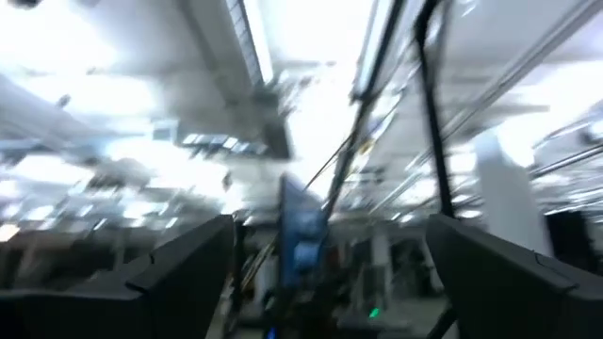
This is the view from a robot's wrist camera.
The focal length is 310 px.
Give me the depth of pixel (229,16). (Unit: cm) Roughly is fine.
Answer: approximately 240 cm
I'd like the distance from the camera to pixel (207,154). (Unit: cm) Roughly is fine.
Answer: approximately 405 cm
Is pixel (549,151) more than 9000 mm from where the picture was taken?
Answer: nope
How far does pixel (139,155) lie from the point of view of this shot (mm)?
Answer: approximately 4038 mm
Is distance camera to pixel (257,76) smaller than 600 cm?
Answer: yep
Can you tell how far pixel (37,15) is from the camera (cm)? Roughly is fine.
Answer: approximately 239 cm
